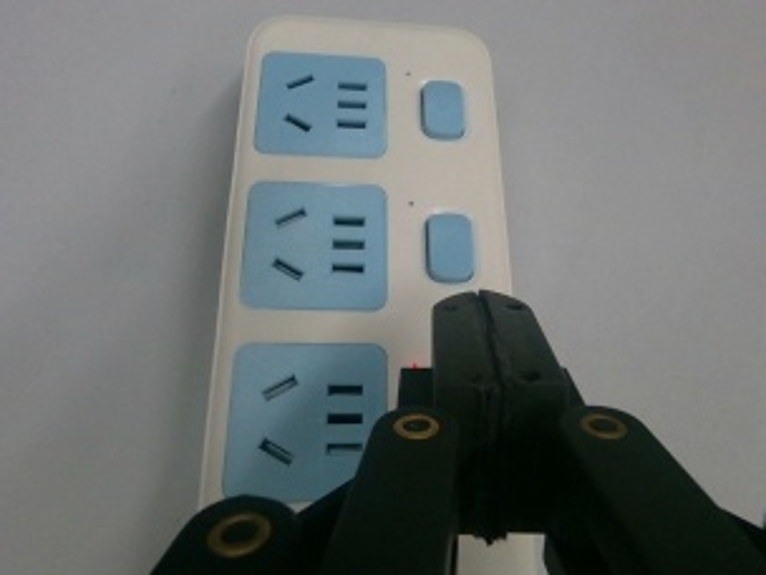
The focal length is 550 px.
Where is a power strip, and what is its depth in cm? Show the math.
Location: (369, 225)
Endpoints: (224, 255), (510, 284)
Apparent size = √((510 - 224)² + (284 - 255)²) = 287 px
Actual size ≈ 7.0 cm
Distance = focal length · actual size / apparent size = 550 · 7.0 / 287 = 13.4 cm
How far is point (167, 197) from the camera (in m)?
0.165
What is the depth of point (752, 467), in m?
0.160
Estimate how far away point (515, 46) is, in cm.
20.2
